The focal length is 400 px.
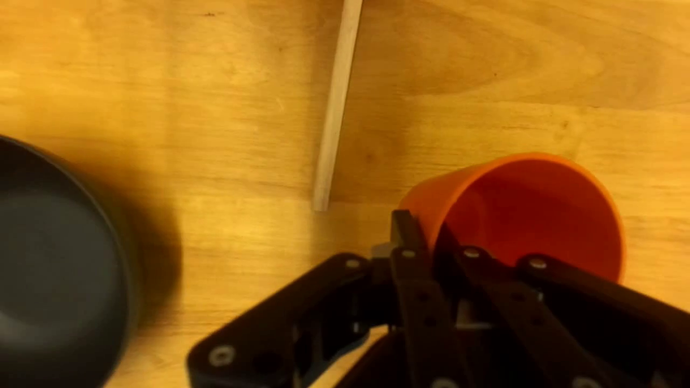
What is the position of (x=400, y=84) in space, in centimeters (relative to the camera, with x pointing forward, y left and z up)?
(27.4, -3.7, 7.7)

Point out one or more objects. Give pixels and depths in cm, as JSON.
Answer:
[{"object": "bowl", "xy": [60, 258], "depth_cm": 26.3}, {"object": "cup", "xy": [539, 210], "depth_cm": 19.1}]

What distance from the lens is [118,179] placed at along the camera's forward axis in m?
0.27

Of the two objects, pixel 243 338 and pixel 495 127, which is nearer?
pixel 243 338

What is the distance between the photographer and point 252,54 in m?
0.27

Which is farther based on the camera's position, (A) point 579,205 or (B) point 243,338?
(A) point 579,205

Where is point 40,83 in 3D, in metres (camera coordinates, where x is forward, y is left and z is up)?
(0.259, 0.201, 0.074)

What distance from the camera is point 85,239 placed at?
10.30 inches

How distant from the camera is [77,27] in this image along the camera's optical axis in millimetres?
257

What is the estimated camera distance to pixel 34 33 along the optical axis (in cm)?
25.6

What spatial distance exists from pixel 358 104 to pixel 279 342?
0.21 metres

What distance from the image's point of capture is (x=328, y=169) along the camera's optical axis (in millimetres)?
268

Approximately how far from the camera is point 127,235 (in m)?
0.23

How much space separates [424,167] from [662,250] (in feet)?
0.64

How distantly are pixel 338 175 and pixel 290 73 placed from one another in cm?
7.7

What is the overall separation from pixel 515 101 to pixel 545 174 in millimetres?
128

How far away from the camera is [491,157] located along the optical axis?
0.28 meters

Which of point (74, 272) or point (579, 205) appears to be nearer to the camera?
point (579, 205)
